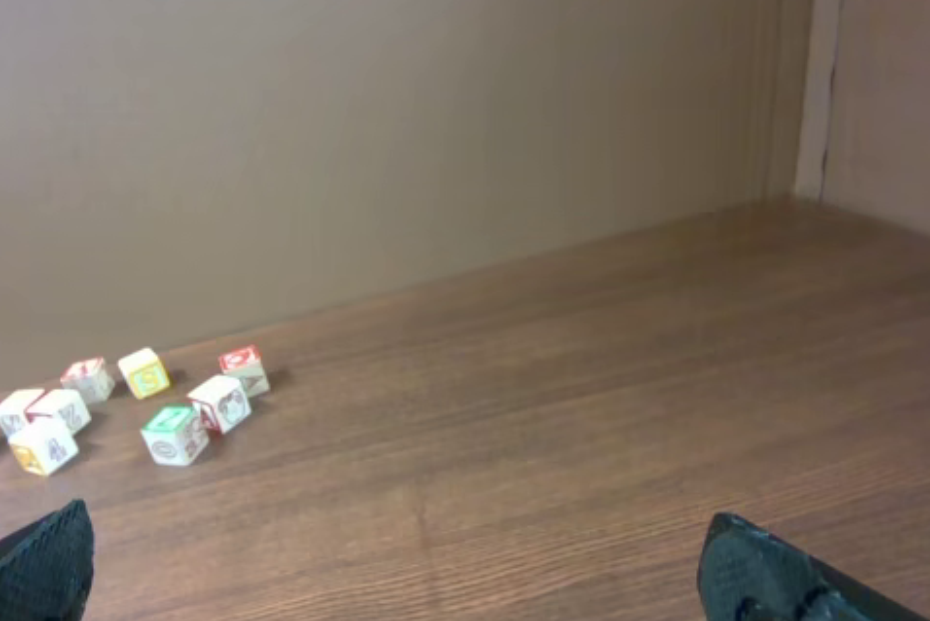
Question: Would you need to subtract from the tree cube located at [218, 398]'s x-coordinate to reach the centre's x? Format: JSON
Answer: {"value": "no"}

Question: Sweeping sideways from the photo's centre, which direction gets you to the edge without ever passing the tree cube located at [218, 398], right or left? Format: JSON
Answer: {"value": "right"}

